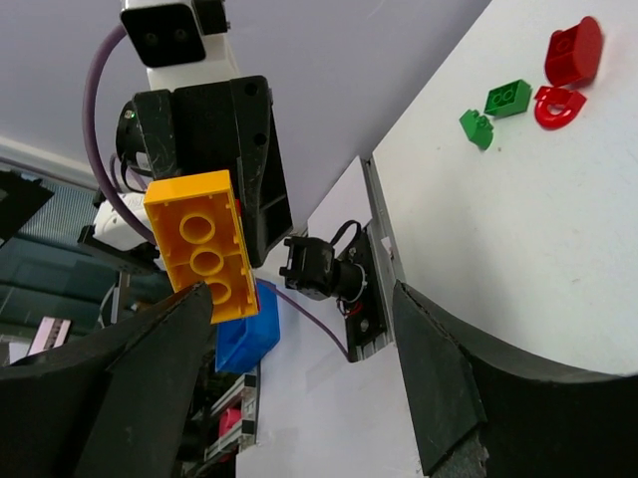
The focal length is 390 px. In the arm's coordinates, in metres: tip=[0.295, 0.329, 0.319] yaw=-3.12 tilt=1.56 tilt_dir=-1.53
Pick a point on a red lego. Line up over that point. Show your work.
Red lego: pixel (572, 60)
Going straight down, the gripper lands: right of the picture
Error right in the picture ~ 0.083 m (measured in the arm's xy plane; from this camera angle, the point appears left of the landing spot)
Error up in the picture ~ 0.304 m
Picture right, in the arm's axes = (cos(yaw), sin(yaw)) = (cos(-3.12), sin(-3.12)) = (-1.000, -0.022)
Picture up, in the arm's axes = (-sin(yaw), cos(yaw)) = (0.022, -1.000)
Move = error right * picture right + error up * picture up = 0.083 * (-1.000, -0.022) + 0.304 * (0.022, -1.000) = (-0.076, -0.306) m
New position = tip + move = (0.295, 0.329) + (-0.076, -0.306) = (0.219, 0.023) m
Length of the move = sqrt((-0.076)**2 + (-0.306)**2) = 0.315 m
Already lined up (within 0.02 m)? 0.315 >= 0.02, so no
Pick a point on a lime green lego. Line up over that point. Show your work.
Lime green lego: pixel (508, 100)
Going straight down, the gripper lands: right of the picture
Error right in the picture ~ 0.010 m (measured in the arm's xy plane; from this camera angle, the point appears left of the landing spot)
Error up in the picture ~ 0.350 m
Picture right, in the arm's axes = (cos(yaw), sin(yaw)) = (cos(-3.12), sin(-3.12)) = (-1.000, -0.022)
Picture up, in the arm's axes = (-sin(yaw), cos(yaw)) = (0.022, -1.000)
Move = error right * picture right + error up * picture up = 0.010 * (-1.000, -0.022) + 0.350 * (0.022, -1.000) = (-0.002, -0.350) m
New position = tip + move = (0.295, 0.329) + (-0.002, -0.350) = (0.293, -0.021) m
Length of the move = sqrt((-0.002)**2 + (-0.350)**2) = 0.350 m
Already lined up (within 0.02 m)? 0.350 >= 0.02, so no
